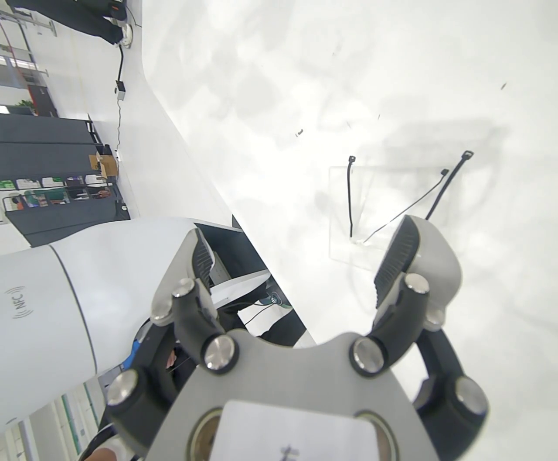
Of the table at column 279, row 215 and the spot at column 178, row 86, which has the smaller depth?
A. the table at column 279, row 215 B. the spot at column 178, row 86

A. the table at column 279, row 215

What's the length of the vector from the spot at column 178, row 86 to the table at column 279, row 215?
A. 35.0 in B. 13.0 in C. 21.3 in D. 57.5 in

B. 13.0 in

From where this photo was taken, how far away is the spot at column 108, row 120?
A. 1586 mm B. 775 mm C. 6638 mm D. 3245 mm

D. 3245 mm

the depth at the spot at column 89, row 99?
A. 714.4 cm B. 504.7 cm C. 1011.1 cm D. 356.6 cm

D. 356.6 cm

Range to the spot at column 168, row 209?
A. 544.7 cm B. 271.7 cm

B. 271.7 cm

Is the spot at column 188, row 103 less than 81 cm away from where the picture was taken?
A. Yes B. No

A. Yes

